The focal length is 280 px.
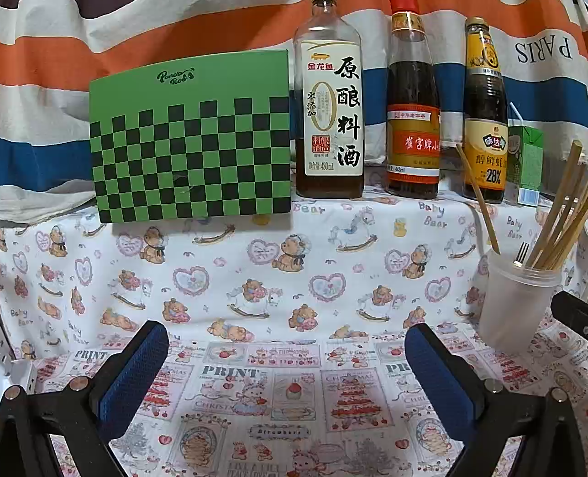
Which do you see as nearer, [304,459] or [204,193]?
[304,459]

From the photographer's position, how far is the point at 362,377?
0.230m

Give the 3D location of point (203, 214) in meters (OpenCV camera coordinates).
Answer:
(-0.073, -0.020, 0.219)

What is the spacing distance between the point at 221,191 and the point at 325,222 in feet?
0.315

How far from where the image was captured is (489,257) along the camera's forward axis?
0.848 feet

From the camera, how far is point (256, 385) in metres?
0.224

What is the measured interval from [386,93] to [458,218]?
0.515 feet

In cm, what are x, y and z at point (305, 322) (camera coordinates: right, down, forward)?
(1.2, 8.7, 28.3)

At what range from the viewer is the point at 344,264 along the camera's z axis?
26.7 centimetres

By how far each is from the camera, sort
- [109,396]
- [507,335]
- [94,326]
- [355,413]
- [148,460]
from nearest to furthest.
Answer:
[109,396]
[148,460]
[355,413]
[507,335]
[94,326]

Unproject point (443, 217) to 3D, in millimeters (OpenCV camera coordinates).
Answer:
(154, -22, 259)

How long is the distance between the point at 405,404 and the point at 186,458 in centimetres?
17.7

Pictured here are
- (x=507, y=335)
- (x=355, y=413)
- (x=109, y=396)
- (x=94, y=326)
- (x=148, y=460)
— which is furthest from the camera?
(x=94, y=326)

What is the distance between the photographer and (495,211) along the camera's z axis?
263 millimetres

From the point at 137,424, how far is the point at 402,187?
34.2 cm

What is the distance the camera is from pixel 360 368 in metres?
0.242

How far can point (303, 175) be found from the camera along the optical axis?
0.891 ft

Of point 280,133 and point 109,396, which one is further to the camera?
point 280,133

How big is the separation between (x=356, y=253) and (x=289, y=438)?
175 mm

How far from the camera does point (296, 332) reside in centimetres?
28.7

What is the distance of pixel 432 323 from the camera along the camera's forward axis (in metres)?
0.300

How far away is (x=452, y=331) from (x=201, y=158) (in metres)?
0.324
